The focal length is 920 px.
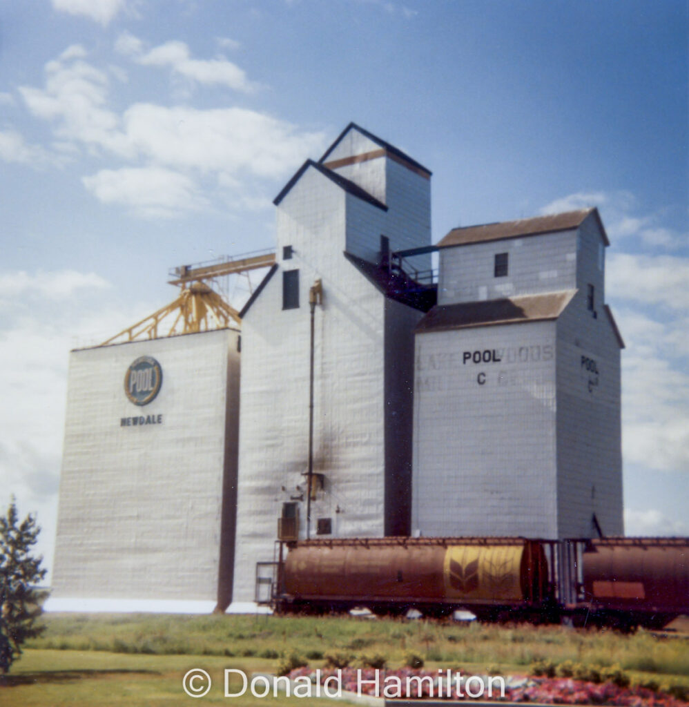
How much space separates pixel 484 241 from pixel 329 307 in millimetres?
8712

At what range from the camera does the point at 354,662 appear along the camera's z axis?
21.5 meters

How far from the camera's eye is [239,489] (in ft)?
163

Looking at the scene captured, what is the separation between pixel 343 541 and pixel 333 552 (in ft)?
2.07

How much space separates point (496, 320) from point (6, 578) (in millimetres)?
28161

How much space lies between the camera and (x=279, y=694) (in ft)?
63.6

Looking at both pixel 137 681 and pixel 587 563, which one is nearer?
pixel 137 681

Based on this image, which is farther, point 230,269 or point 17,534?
point 230,269

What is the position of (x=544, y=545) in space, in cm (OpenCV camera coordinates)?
(799, 768, 3666)

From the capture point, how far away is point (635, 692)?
675 inches

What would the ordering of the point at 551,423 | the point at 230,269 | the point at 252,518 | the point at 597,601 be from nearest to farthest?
the point at 597,601
the point at 551,423
the point at 252,518
the point at 230,269

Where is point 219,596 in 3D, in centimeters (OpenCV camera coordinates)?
(-685, 1330, 5012)

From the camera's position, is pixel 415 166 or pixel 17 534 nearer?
pixel 17 534

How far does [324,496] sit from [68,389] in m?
21.6

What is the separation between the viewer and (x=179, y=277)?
65000 mm

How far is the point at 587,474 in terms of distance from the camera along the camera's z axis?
43781 millimetres

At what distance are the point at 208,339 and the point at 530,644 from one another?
106 feet

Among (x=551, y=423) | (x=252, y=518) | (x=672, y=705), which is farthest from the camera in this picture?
(x=252, y=518)

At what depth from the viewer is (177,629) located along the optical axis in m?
37.3

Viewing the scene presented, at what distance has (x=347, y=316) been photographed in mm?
47344

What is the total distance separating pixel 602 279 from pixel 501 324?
26.7 ft

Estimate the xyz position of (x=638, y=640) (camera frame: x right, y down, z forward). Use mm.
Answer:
(8135, 7925, 25344)

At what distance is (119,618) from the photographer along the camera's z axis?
4900 cm
